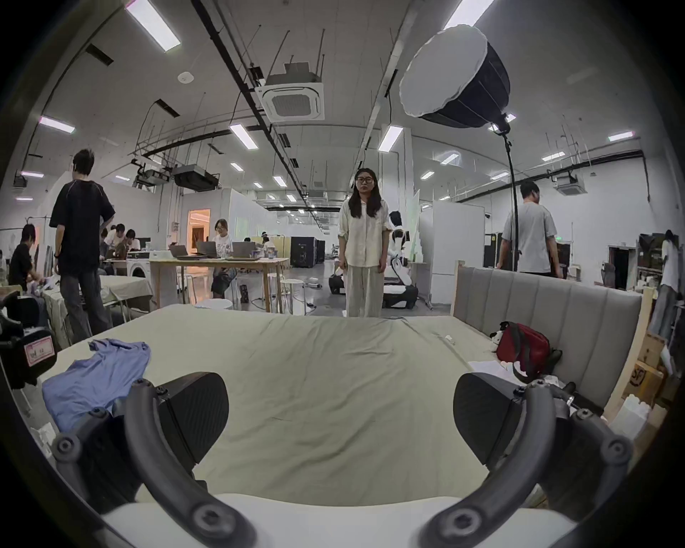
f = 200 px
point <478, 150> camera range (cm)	537.0
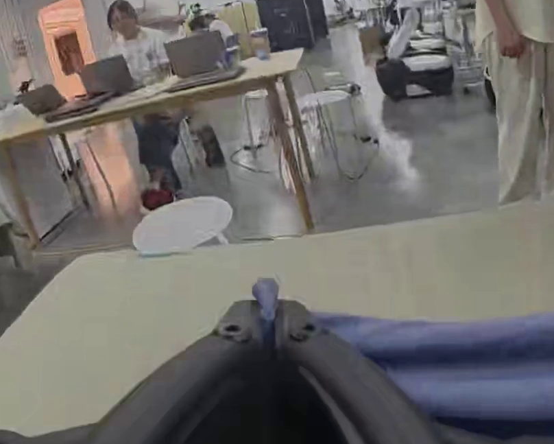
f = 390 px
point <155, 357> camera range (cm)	63.7
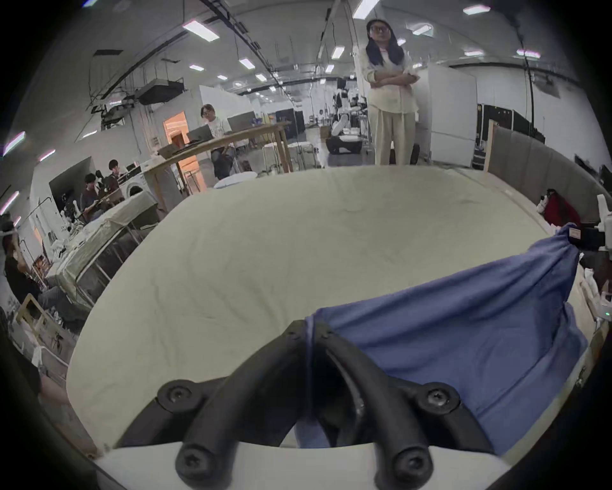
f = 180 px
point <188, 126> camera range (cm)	459.9
